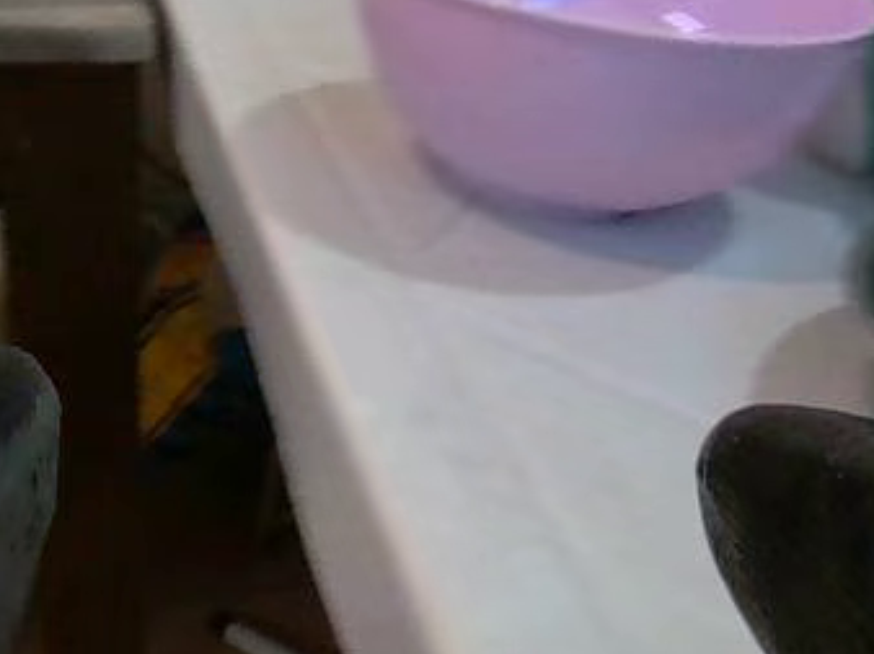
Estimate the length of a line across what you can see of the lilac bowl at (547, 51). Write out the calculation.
Actual span ≈ 11.3 cm
Edge pixels: (367, 26), (830, 92)
Span in pixels = √((830 − 367)² + (92 − 26)²) = 468 px
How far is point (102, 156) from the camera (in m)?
0.431
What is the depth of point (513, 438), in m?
0.210
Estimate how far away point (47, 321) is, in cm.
48.4
